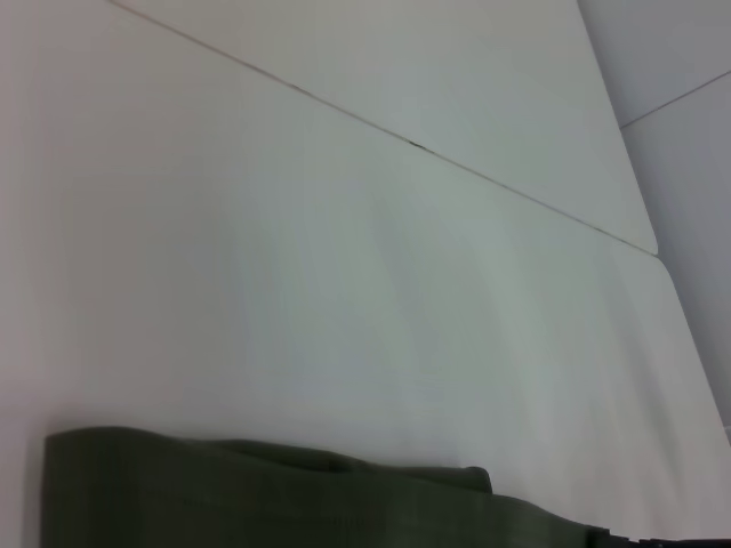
Looking at this photo, what's the depth of the point at (89, 142)?
Estimated at 278mm.

Is the point at (49, 412) less than 300mm out from the lens?
Yes

How far off is the point at (539, 242) from whoever took this picture?
Approximately 571mm.

